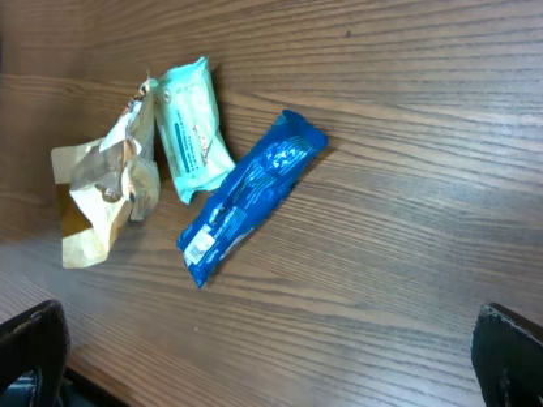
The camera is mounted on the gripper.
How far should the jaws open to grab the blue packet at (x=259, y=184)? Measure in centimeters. 4.7 centimeters.
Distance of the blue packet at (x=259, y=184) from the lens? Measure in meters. 0.352 meters.
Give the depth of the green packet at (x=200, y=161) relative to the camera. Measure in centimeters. 40.2 centimeters.
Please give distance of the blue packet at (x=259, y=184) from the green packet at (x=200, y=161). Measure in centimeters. 7.8 centimeters.
